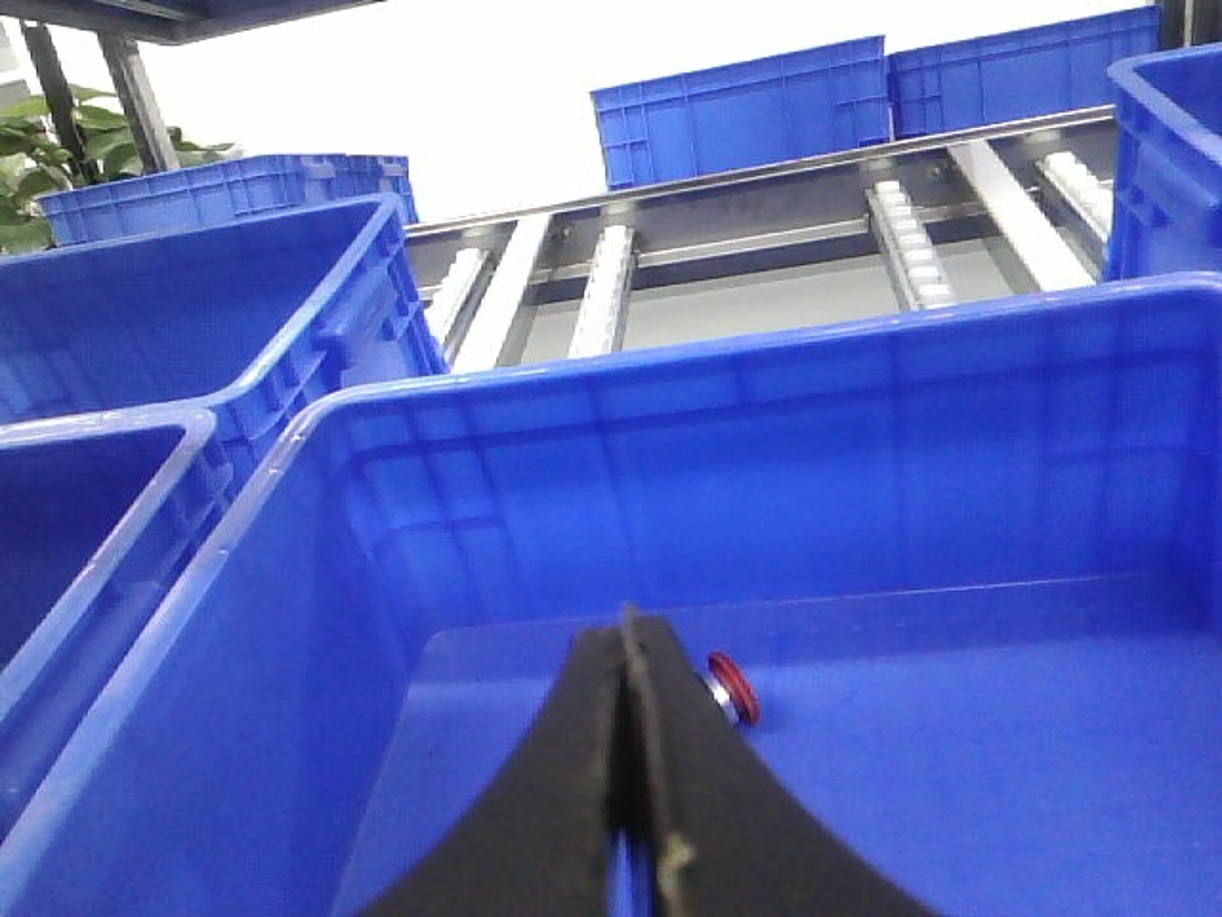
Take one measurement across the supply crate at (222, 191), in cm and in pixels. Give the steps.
Real size ≈ 73.6 cm
Edge pixels: (43, 207), (409, 184)
Apparent size = √((409 - 43)² + (207 - 184)²) = 367 px
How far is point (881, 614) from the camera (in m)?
0.49
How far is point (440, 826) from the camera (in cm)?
43.9
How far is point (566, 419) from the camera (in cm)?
45.6
